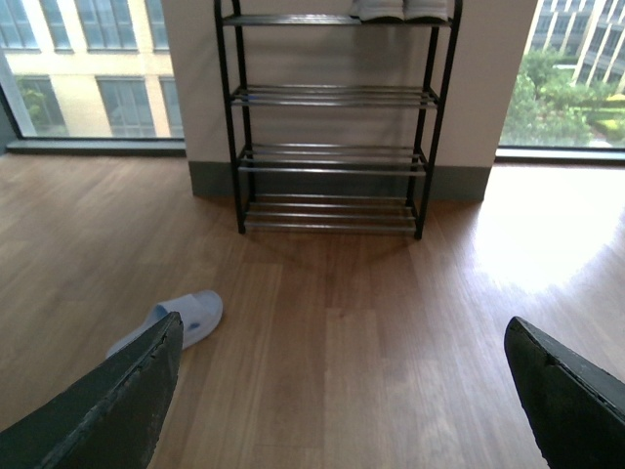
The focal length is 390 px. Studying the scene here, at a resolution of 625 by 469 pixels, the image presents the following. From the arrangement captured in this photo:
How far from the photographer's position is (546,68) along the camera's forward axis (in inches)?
55.61

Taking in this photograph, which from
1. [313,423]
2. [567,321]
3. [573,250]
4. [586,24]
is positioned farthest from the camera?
[586,24]

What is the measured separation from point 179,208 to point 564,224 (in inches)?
46.16

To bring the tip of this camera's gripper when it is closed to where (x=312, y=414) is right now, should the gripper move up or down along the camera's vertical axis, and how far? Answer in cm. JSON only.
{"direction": "down", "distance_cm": 26.4}

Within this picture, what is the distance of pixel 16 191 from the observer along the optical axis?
1297 millimetres

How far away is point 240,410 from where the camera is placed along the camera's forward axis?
0.64 m

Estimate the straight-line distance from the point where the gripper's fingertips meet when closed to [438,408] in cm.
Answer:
63.0

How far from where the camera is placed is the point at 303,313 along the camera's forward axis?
824 millimetres

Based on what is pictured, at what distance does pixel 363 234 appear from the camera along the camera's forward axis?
3.588 ft

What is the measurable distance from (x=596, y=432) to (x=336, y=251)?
950mm

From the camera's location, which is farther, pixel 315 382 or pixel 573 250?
pixel 573 250

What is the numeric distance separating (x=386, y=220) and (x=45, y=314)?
0.88m

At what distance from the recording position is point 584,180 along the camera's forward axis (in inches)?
55.82

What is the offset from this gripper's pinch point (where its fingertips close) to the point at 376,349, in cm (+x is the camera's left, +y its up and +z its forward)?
(-11.4, -18.8, 64.3)

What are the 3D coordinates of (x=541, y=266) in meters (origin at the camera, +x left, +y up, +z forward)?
(-0.573, -0.068, 0.967)

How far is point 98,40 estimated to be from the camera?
141.8cm

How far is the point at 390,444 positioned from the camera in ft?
1.94

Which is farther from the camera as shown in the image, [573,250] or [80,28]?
[80,28]

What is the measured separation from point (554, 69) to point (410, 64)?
0.75 m

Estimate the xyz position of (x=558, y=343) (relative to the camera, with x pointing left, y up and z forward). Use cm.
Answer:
(-5.5, -2.3, 8.6)

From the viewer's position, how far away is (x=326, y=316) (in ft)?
2.68

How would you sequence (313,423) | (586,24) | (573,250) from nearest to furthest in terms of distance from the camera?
(313,423) < (573,250) < (586,24)

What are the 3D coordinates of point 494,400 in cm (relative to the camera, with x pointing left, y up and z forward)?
(-30.7, -27.2, 65.1)

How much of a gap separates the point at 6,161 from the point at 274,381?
60.02 inches

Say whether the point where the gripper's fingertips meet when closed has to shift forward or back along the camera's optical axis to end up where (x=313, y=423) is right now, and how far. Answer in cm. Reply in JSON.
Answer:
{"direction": "forward", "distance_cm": 51.9}

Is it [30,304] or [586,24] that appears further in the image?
[586,24]

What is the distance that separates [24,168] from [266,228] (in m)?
1.05
